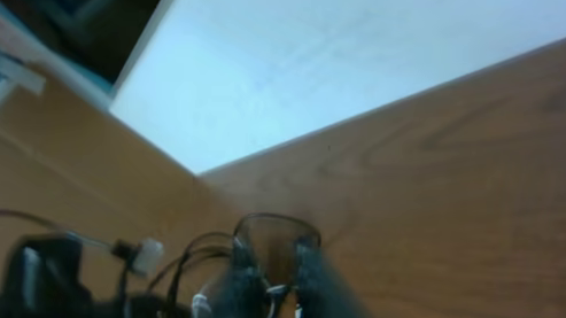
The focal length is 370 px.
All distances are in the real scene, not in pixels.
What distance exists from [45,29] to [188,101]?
0.560 metres

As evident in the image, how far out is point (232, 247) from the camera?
2.256 feet

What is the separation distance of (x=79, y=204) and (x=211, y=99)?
549mm

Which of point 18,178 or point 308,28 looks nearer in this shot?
point 308,28

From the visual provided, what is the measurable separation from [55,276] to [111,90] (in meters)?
0.853

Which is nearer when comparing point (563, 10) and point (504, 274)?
point (504, 274)

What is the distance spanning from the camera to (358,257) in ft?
1.416

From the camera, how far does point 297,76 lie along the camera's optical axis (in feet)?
2.044

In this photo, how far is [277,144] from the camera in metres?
0.835

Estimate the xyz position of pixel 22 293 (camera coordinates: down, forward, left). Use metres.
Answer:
(0.135, 0.363, 0.261)

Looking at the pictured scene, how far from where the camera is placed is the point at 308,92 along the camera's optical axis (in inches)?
25.40

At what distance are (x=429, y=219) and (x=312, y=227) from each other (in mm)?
184

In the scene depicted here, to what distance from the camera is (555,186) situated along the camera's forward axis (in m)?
0.311

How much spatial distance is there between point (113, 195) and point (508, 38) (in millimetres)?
1041

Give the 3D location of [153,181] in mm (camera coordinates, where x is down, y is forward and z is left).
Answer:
(72, 1158, 410)

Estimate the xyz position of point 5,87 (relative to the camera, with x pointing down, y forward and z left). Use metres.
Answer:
(-0.197, 0.977, 0.772)

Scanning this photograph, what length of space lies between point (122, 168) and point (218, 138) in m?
0.375

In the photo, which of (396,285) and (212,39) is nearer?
(396,285)

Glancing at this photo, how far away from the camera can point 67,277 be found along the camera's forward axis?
0.378m

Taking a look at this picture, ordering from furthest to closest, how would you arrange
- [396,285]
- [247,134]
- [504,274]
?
[247,134] > [396,285] > [504,274]

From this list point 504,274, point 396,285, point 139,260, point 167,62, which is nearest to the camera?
point 504,274

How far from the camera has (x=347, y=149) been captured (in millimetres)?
591

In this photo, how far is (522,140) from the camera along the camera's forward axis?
1.181ft
